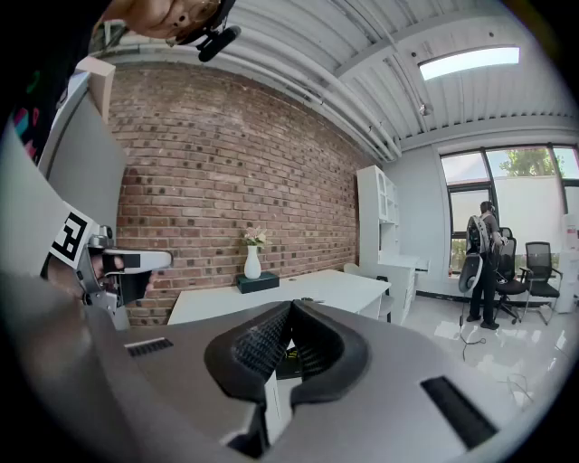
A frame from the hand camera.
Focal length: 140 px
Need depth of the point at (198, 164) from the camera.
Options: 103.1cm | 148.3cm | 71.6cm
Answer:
71.6cm
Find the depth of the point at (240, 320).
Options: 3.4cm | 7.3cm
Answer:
7.3cm
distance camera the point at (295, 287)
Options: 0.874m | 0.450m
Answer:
0.874m
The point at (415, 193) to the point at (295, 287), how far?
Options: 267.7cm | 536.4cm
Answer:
267.7cm
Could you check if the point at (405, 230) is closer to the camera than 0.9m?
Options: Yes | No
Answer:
No
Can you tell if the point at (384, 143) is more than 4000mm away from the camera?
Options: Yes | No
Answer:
No
